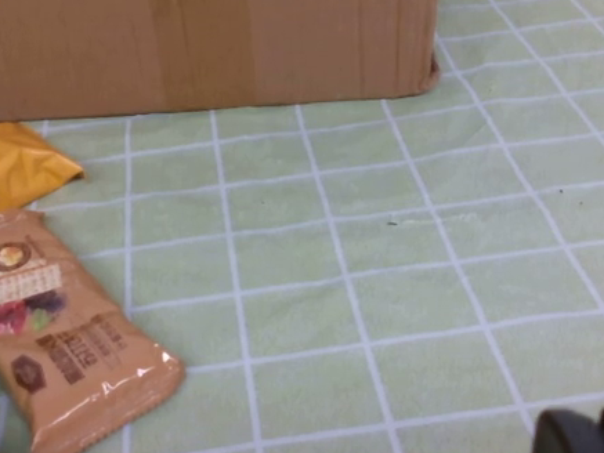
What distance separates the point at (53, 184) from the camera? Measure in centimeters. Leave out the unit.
41.0

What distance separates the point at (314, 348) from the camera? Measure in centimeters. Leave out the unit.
33.0

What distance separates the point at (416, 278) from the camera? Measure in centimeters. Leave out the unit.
35.9

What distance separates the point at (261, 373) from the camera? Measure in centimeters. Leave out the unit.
32.1

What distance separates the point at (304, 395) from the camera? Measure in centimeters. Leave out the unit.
31.3

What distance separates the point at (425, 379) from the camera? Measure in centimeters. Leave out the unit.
31.8

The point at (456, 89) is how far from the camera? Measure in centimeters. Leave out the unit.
47.1

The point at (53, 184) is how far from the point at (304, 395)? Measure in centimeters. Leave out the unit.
17.9

